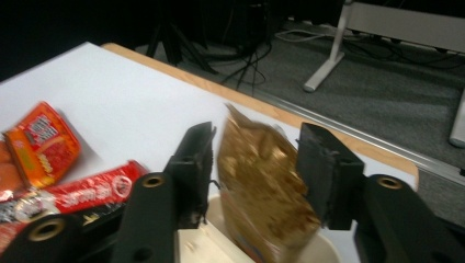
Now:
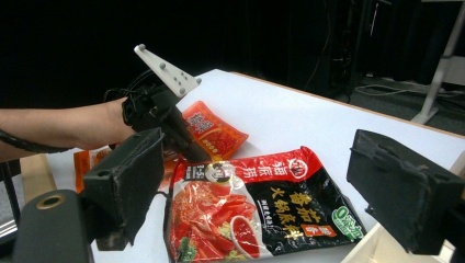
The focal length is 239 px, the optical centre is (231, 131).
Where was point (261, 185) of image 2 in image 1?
[80, 213]
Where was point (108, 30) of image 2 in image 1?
out of view
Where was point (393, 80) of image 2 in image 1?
[311, 24]
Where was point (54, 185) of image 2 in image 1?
out of view
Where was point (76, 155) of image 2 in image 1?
out of view
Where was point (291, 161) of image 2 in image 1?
[116, 179]
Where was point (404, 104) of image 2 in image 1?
[318, 50]
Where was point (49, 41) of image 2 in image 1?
out of view
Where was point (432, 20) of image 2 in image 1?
out of view
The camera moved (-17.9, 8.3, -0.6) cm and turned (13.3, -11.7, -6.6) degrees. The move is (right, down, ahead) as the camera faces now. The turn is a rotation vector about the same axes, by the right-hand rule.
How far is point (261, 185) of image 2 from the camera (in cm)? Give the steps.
Same point in image 1: (80, 213)
Lens distortion: small
With the camera's turn undone = (80, 213) rotated by (-13.3, 11.7, 6.6) degrees = (119, 252)
Disparity in x = 119 - 261 = -142 px
Pixels from centre = 119 - 231 = -112 px
Depth = (focal length * move right - pixels from centre * move ahead) / disparity = (239 * (-17.9) - (-112) * (-0.6)) / (-142) = (-4278.1 - 67.2) / (-142) = -4345.3 / (-142) = 30.6 cm
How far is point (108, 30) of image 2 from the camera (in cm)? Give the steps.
Same point in image 1: out of view, so can't triangulate
Depth by eye ≈ 108.9 cm
